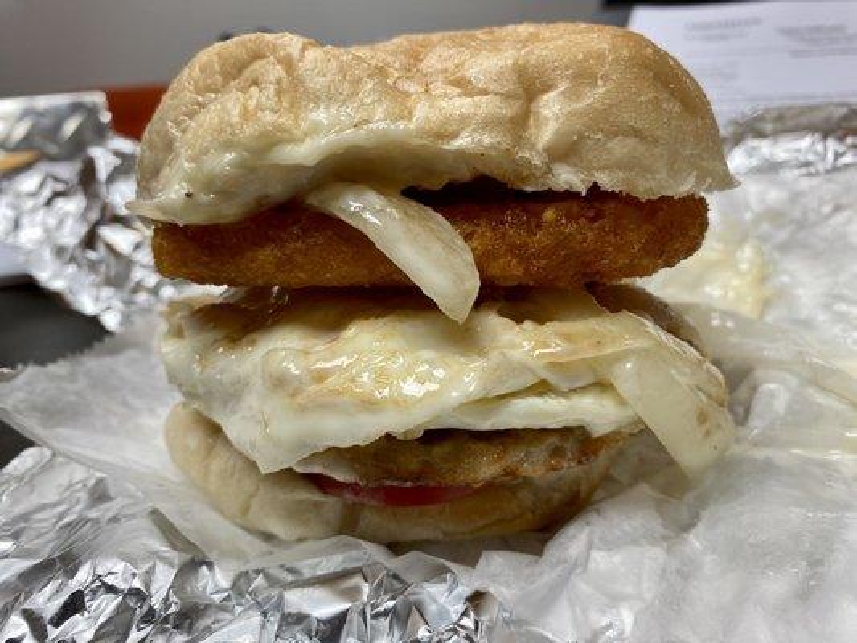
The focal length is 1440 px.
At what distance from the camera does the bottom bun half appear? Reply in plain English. Approximately 0.271 m.
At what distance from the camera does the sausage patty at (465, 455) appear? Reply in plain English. Approximately 0.255 m.
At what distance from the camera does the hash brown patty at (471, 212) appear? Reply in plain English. Approximately 0.255 m.
